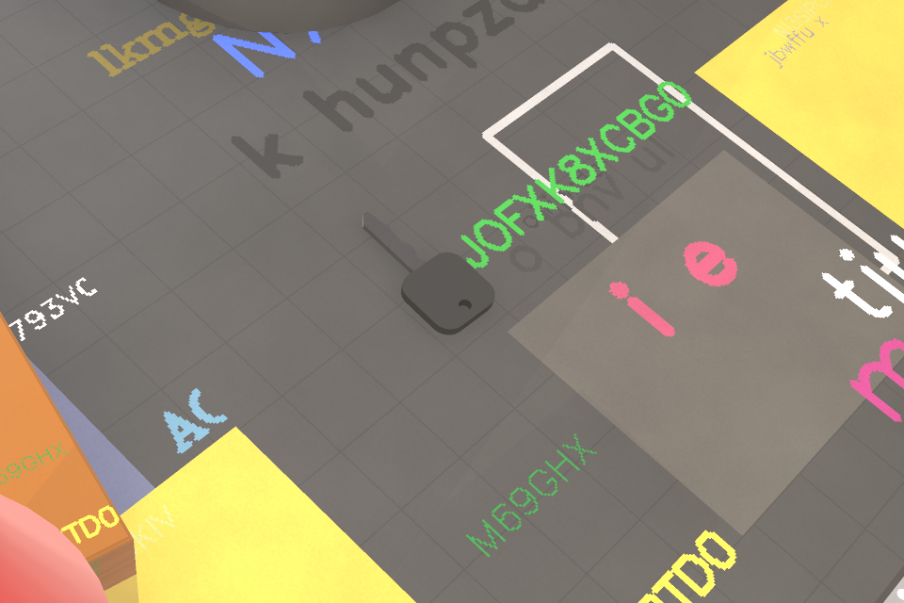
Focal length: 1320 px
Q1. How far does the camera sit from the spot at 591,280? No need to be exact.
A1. 407 millimetres

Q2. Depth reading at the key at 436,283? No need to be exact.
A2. 393 millimetres

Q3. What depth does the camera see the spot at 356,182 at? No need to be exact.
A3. 414 millimetres

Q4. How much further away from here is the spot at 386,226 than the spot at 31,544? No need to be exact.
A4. 238 millimetres

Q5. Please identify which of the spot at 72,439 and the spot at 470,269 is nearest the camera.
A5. the spot at 72,439

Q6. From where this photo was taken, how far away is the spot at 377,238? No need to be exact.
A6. 400 millimetres

